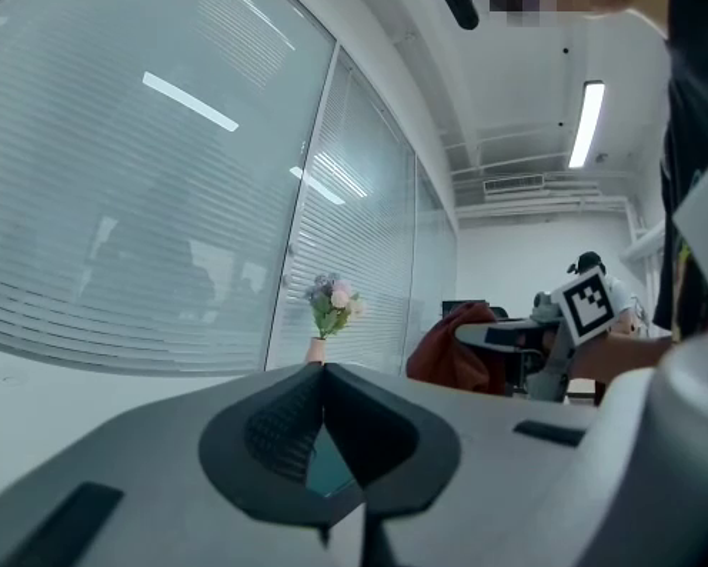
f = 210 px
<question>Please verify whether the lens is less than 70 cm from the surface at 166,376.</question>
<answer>Yes</answer>
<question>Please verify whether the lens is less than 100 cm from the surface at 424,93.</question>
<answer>No</answer>
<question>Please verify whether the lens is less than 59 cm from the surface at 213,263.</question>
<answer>Yes</answer>
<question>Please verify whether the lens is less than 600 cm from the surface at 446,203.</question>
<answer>Yes</answer>
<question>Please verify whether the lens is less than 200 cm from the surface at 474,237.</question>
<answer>No</answer>
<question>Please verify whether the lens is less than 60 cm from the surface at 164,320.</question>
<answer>Yes</answer>
